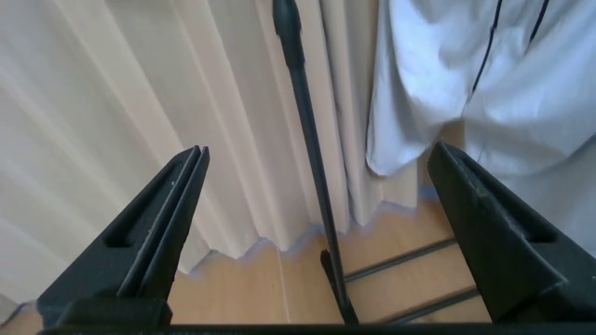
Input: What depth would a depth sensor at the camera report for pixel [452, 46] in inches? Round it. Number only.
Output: 22
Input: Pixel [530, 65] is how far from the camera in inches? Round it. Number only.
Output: 18
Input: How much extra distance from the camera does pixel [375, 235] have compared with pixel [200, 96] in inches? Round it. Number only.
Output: 15
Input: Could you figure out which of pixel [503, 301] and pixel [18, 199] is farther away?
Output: pixel [18, 199]
